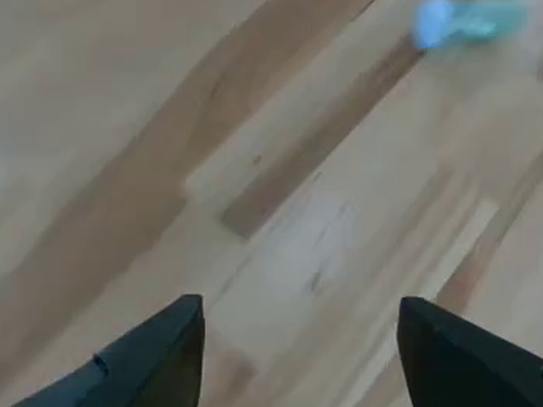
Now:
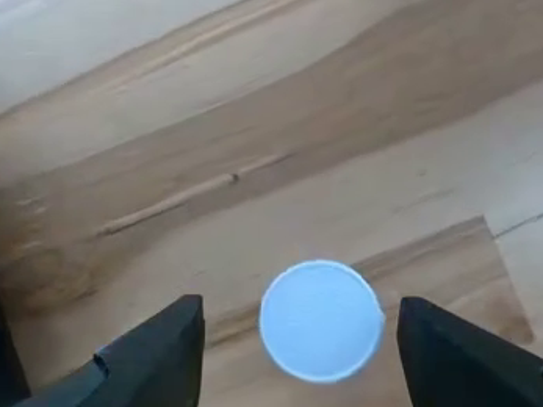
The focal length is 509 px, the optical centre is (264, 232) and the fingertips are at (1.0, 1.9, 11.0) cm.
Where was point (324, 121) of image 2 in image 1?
[48, 294]
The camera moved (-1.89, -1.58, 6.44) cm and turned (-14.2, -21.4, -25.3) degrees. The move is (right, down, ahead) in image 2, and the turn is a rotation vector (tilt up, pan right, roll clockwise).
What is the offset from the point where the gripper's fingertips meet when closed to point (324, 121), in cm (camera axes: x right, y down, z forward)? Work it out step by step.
Same point in image 1: (48, 294)
Lens distortion: small
Without the rotation = (48, 294) rotated by (14.2, 21.4, 25.3) degrees = (265, 118)
Shift in x = 265 - 324 = -59 px
Pixels from centre = 265 - 264 = 1 px
Depth = (focal length * move right - pixels from centre * move ahead) / shift = (509 * (-1.89) - 1 * 6.44) / (-59) = (-962.01 - 6.44) / (-59) = -968.45 / (-59) = 16.4 cm
Right of the camera = (x - centre x) * depth / focal length = (324 - 264) * 16.4 / 509 = 1.9 cm
Down from the camera = (y - centre y) * depth / focal length = (121 - 232) * 16.4 / 509 = -3.6 cm
From the fingertips = (right, down, depth) - fingertips = (1.9, -3.6, 16.4) - (1.0, 1.9, 11.0) = (0.9, -5.5, 5.4) cm
Between the fingers? no
